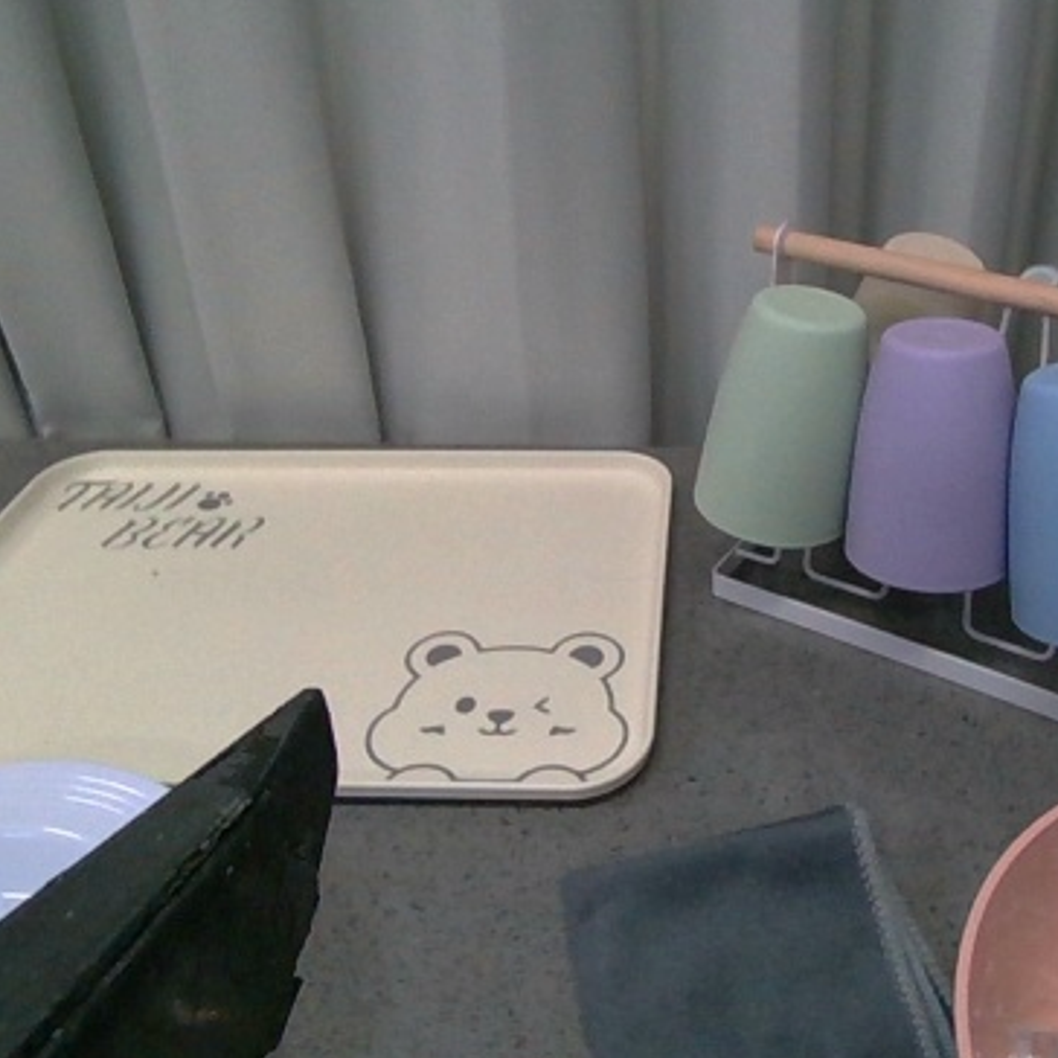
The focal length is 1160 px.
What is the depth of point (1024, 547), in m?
0.488
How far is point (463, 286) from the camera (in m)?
0.687
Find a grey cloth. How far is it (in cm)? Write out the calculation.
Pixel: (762, 989)
Opposite edges: (591, 1043), (929, 960)
Size in the image = √((929 − 591)² + (1043 − 960)²) = 348 px
True size ≈ 12.1 cm
Distance from the camera = focal length × true size ÷ size in the image = 1160 × 12.1 ÷ 348 = 40.3 cm
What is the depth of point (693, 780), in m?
0.499
